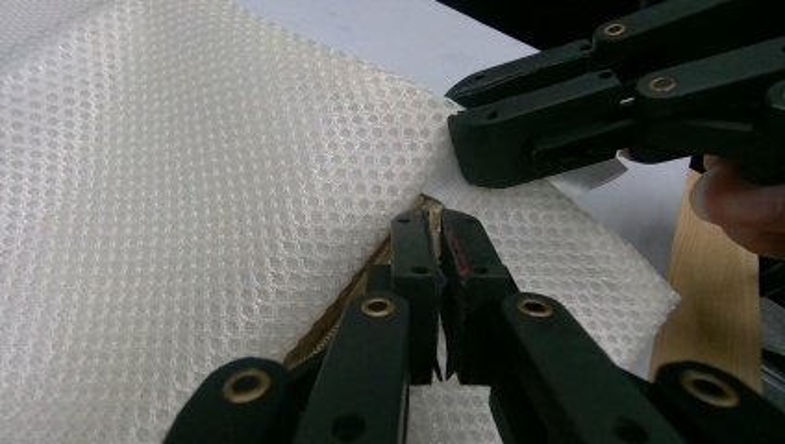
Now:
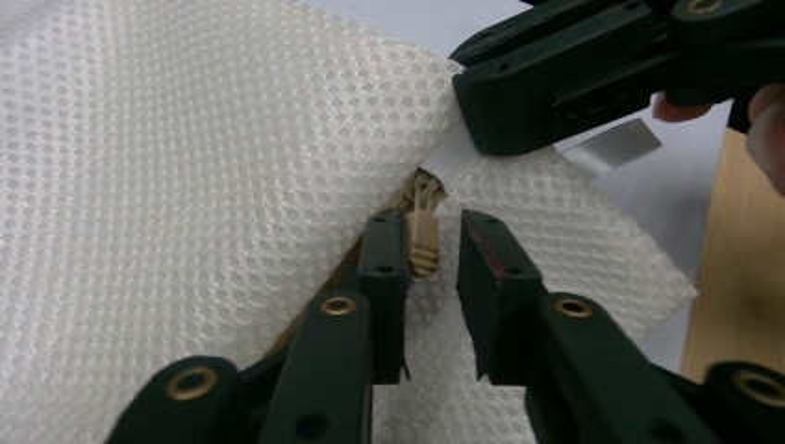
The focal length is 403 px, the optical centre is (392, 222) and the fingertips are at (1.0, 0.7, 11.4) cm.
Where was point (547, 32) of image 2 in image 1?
[532, 86]
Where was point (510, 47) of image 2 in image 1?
[499, 94]
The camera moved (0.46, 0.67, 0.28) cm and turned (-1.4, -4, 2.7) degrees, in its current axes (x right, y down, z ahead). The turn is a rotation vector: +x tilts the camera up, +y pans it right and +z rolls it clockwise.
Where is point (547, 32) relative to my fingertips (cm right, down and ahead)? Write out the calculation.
In image 1: (532, 86)
Lens distortion: small
Corrected for the turn = (532, 86) rotated by (1.4, 4, -2.7) degrees = (559, 64)
Disparity in y = 64 - 32 = 32 px
Pixels from centre = 64 - 222 = -158 px
Depth = (focal length · move down - pixels from centre · move ahead) / disparity = (403 · 0.67 - (-158) · 0.28) / 32 = (270.01 - (-44.24)) / 32 = 314.25 / 32 = 9.8 cm
Right of the camera = (x - centre x) · depth / focal length = (547 - 392) · 9.8 / 403 = 3.8 cm
Down from the camera = (y - centre y) · depth / focal length = (32 - 222) · 9.8 / 403 = -4.6 cm
From the fingertips = (right, down, depth) - fingertips = (3.8, -4.6, 9.8) - (1.0, 0.7, 11.4) = (2.8, -5.3, -1.6) cm
Between the fingers? no
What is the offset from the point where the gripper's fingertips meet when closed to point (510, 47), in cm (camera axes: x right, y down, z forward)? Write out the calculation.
In image 1: (499, 94)
Lens distortion: small
Corrected for the turn = (499, 94) rotated by (1.4, 4, -2.7) degrees = (524, 75)
Disparity in y = 75 - 47 = 28 px
Pixels from centre = 75 - 222 = -147 px
Depth = (focal length · move down - pixels from centre · move ahead) / disparity = (403 · 0.67 - (-147) · 0.28) / 28 = (270.01 - (-41.16)) / 28 = 311.17 / 28 = 11.1 cm
Right of the camera = (x - centre x) · depth / focal length = (510 - 392) · 11.1 / 403 = 3.3 cm
Down from the camera = (y - centre y) · depth / focal length = (47 - 222) · 11.1 / 403 = -4.8 cm
From the fingertips = (right, down, depth) - fingertips = (3.3, -4.8, 11.1) - (1.0, 0.7, 11.4) = (2.3, -5.5, -0.3) cm
Between the fingers? no
